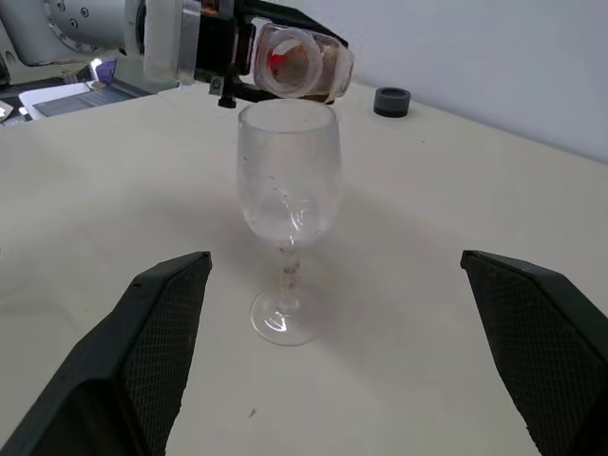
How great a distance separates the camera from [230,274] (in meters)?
0.352

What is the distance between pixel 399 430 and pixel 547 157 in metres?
0.482

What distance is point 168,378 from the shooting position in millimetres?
73

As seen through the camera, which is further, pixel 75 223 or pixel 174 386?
pixel 75 223

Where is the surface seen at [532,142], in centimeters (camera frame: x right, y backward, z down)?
(36.1, -57.4, -13.2)

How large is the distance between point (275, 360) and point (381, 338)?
0.086 meters

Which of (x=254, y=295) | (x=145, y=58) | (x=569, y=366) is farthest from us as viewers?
(x=254, y=295)

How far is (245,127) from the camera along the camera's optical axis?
0.705ft

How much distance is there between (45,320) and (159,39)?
0.248 metres

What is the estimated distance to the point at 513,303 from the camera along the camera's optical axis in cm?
8.0

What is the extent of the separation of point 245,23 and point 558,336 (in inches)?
9.37

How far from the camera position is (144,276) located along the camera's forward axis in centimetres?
7.8

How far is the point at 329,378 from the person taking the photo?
273 mm

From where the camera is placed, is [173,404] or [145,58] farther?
[145,58]

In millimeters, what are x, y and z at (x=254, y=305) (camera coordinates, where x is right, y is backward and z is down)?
(-38, -324, 66)

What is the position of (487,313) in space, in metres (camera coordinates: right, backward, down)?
(0.047, -0.092, 0.021)

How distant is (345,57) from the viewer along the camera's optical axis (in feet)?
0.797

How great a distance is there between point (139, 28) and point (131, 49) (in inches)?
0.66

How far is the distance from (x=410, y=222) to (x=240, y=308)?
0.211 m

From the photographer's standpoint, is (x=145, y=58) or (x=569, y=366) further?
(x=145, y=58)

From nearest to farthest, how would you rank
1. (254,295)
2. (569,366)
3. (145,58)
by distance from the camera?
(569,366), (145,58), (254,295)

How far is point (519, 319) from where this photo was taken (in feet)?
0.255

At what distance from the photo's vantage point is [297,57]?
0.230m
